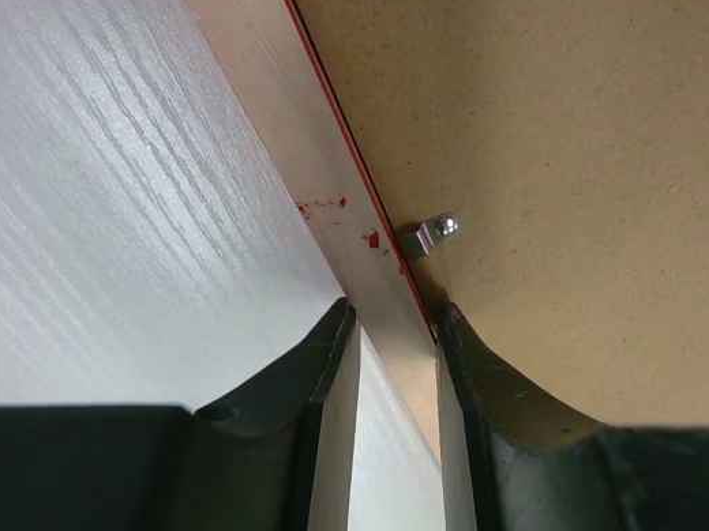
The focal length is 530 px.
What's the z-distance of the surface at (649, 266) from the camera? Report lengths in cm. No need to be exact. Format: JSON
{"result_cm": 14}
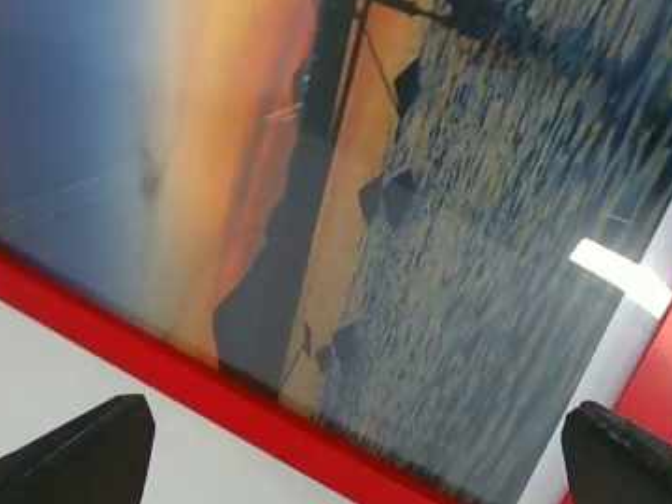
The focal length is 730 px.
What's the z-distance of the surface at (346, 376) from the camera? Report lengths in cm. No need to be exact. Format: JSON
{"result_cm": 27}
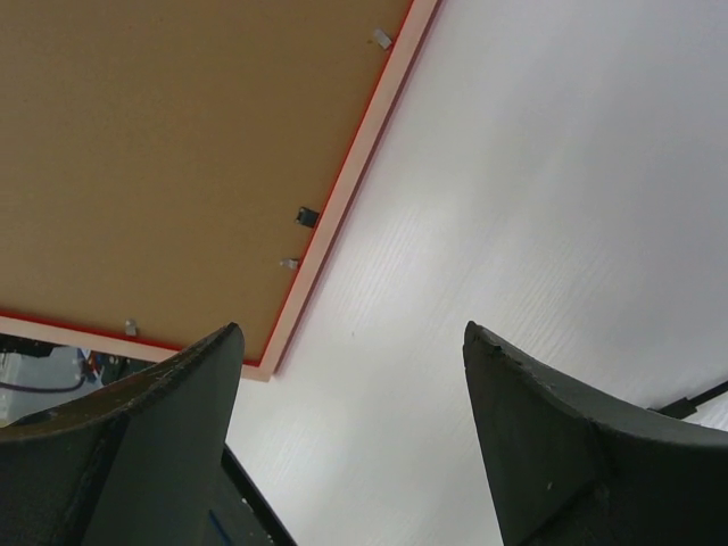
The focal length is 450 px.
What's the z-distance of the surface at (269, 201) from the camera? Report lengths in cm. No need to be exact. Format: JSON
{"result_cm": 36}
